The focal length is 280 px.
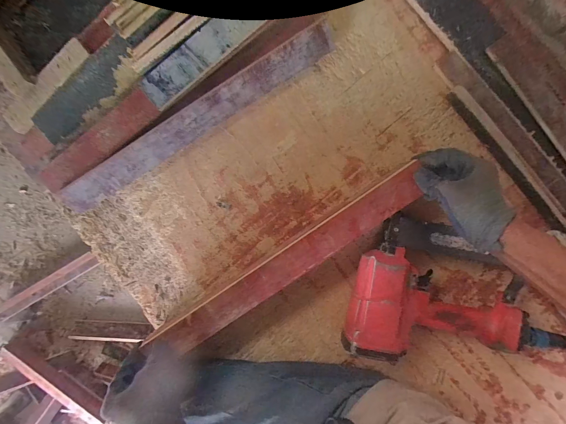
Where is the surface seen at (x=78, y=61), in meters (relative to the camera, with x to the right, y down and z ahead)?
(-0.349, -0.257, 0.471)

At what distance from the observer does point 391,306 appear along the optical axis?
39.7cm

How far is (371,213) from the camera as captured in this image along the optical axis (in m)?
0.403

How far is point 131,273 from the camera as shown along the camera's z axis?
50.8 cm

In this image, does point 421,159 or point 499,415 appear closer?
point 421,159

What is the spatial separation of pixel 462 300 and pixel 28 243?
166.5 cm

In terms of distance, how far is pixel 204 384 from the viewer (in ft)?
1.442

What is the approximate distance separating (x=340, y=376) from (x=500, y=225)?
1.017 feet

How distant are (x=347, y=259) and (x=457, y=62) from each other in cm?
36.2

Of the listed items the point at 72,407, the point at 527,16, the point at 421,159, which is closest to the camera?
the point at 421,159

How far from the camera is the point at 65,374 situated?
1171 millimetres

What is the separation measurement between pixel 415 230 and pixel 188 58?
1.499ft

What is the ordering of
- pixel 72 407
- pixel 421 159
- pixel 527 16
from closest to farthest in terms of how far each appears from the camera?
pixel 421 159 < pixel 527 16 < pixel 72 407

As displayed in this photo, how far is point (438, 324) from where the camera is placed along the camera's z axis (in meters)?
0.418

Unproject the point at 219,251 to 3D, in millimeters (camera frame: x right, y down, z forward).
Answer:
(-111, 70, 484)

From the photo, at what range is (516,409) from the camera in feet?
1.531

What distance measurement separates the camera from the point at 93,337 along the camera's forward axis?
1217mm

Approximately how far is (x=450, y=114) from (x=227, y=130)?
0.371 m

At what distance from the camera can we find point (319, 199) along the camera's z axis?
46.5 centimetres

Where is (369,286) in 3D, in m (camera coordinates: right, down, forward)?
(0.127, 0.109, 0.403)

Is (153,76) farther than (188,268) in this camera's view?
No

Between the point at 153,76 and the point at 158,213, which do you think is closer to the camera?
the point at 153,76

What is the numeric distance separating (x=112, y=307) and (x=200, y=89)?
116.2 centimetres
